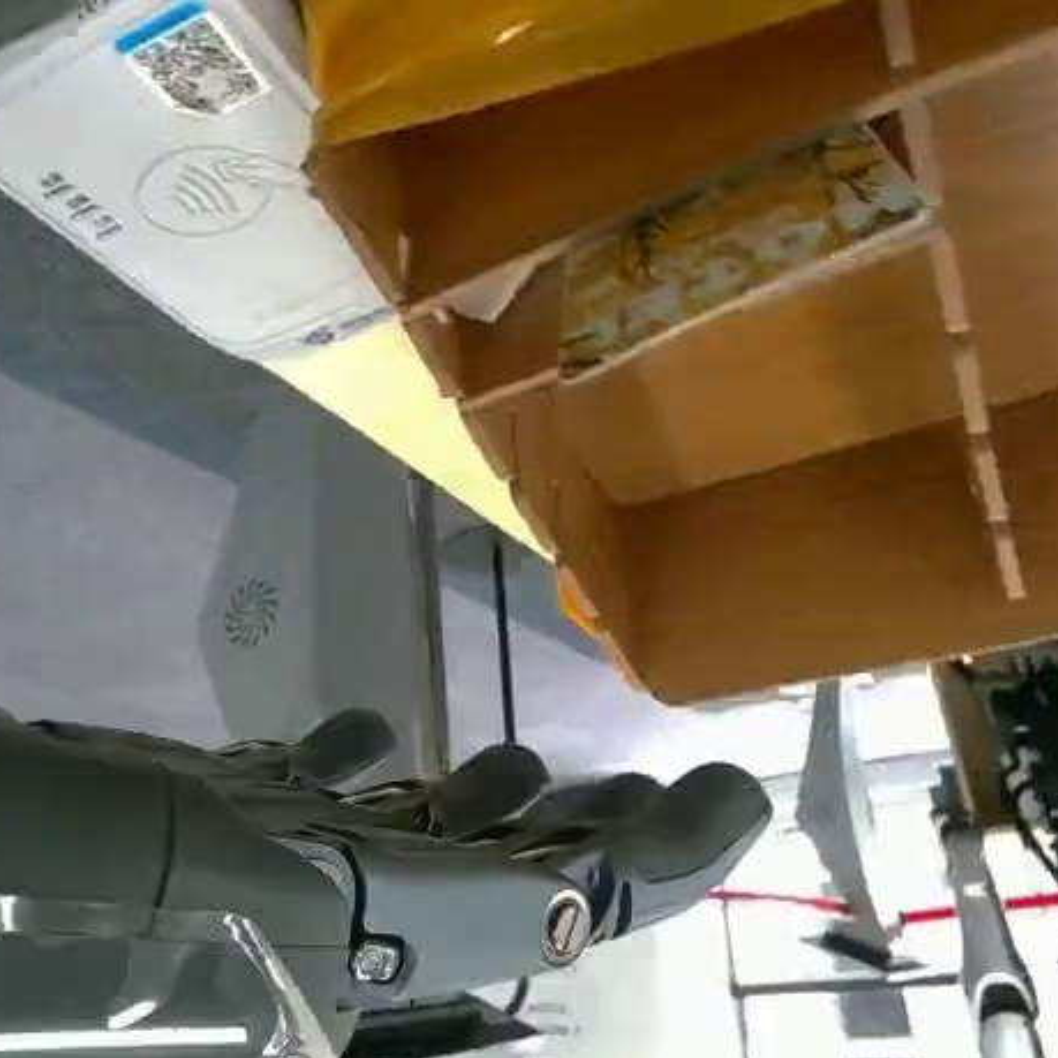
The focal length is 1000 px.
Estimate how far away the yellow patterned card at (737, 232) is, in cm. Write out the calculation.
Actual size ≈ 5.4 cm
Edges: (562, 313), (894, 160)
Size in pixels = √((894 − 562)² + (313 − 160)²) = 366 px
Depth = focal length × actual size ÷ size in pixels = 1000 × 5.4 ÷ 366 = 14.8 cm
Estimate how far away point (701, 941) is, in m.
5.31
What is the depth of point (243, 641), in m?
1.24
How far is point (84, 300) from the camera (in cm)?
145.5
